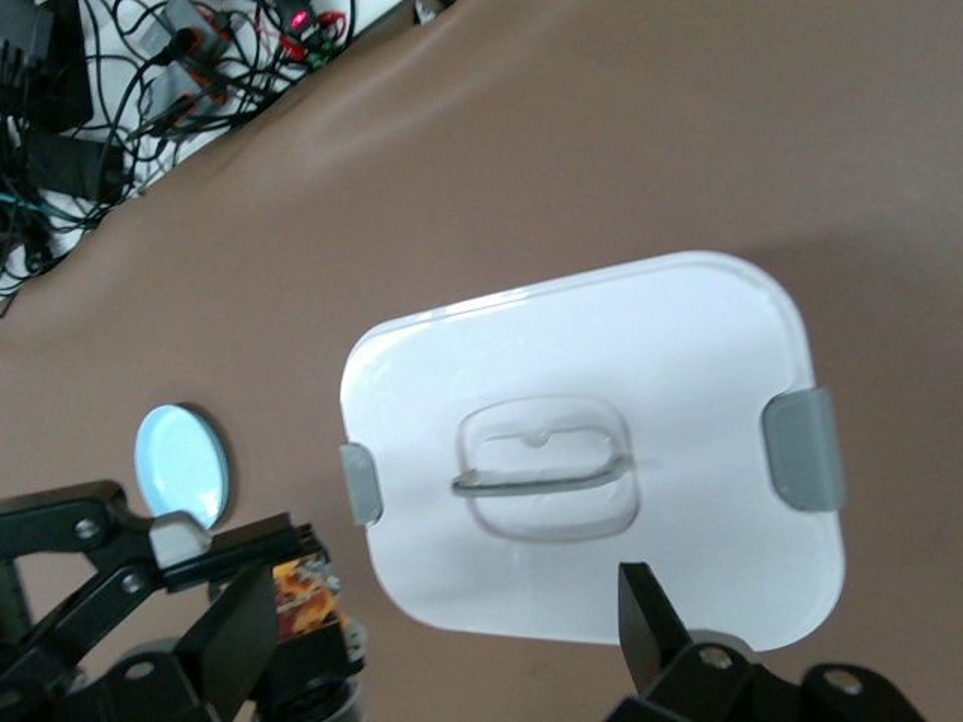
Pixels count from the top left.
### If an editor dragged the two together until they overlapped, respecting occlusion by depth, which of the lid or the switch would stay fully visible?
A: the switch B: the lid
A

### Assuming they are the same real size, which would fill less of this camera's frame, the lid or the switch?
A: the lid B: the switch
A

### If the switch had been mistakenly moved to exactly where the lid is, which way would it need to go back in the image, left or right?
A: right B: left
B

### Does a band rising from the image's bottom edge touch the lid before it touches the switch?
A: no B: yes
A

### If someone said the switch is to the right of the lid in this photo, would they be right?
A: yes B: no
B

